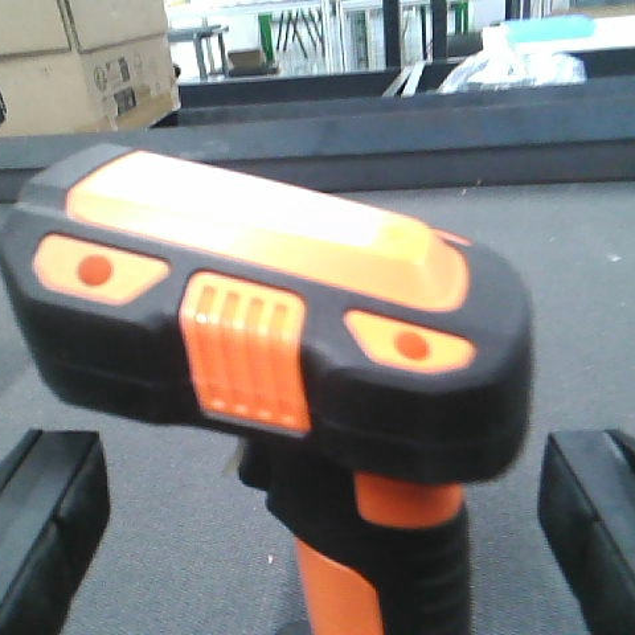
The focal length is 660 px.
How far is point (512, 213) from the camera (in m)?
0.599
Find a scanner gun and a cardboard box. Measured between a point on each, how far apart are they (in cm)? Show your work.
Scanner gun: pixel (267, 332), depth ≈ 11.7 cm
Cardboard box: pixel (114, 73), depth ≈ 80.1 cm
Offset in the image plane ≈ 36.4 cm
Depth offset = 80.1 − 11.7 = 68.4 cm
Total distance = √(offset in the image plane² + depth offset²) = √(36.4² + 68.4²) = 77.5 cm
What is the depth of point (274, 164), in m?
0.703
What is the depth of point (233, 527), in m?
0.298
